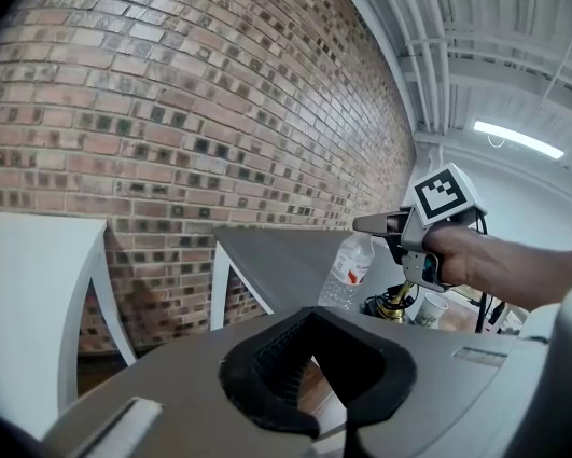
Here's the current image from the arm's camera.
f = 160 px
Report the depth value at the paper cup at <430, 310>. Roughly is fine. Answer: ~30 cm
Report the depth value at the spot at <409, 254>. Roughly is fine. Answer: ~18 cm
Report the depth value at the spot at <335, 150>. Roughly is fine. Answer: ~92 cm
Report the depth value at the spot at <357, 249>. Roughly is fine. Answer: ~28 cm
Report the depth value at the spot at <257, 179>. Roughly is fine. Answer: ~69 cm
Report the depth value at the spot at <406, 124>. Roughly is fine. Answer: ~154 cm
